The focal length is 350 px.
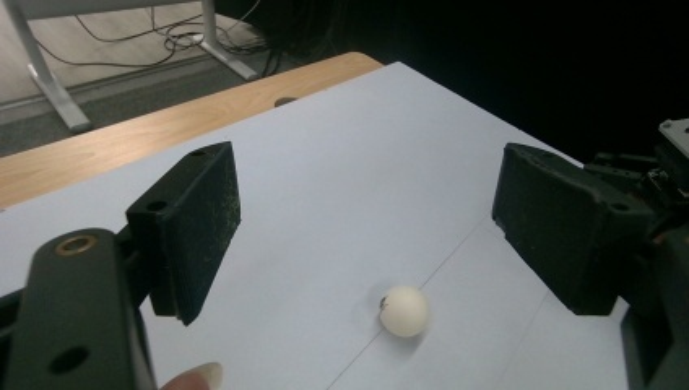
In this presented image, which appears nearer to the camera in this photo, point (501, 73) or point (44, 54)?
point (501, 73)

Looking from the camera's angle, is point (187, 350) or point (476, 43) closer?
point (187, 350)

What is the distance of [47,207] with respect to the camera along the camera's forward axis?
12.58 inches

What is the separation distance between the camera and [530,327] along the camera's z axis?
0.319 metres

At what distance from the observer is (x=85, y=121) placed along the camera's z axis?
53.37 inches

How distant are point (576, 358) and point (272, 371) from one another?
0.852 ft

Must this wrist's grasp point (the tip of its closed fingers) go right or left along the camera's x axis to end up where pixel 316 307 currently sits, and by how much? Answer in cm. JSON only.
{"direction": "left", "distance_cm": 2.8}

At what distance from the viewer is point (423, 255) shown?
0.354 metres

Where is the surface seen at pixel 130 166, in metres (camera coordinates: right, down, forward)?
(-0.227, -0.030, 0.372)

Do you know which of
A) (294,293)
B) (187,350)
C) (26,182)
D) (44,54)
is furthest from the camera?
(44,54)

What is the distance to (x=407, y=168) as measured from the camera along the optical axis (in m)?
0.449

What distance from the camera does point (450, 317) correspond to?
1.021 feet

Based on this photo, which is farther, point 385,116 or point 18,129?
point 18,129

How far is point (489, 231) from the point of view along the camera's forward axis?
1.298ft

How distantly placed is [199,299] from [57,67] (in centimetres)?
214.0

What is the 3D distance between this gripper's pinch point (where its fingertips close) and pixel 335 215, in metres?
0.265

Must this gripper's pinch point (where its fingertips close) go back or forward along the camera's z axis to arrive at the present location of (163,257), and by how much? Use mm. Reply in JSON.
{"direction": "back", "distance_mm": 35}

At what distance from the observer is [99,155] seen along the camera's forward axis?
404 millimetres

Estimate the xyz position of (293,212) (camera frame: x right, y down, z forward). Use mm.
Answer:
(-53, 17, 364)

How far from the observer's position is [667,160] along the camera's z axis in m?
0.325

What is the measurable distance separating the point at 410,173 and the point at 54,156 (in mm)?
411

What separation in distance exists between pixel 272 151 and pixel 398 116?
215 millimetres

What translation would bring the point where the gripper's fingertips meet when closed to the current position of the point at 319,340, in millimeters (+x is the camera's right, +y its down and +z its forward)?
(-24, 119, 169)

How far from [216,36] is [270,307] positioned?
2249 mm

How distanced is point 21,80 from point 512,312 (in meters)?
2.061

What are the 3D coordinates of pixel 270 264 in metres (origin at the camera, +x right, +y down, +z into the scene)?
(-0.066, 0.062, 0.317)

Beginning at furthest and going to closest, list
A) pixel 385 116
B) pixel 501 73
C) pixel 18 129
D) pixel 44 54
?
pixel 44 54 → pixel 18 129 → pixel 501 73 → pixel 385 116
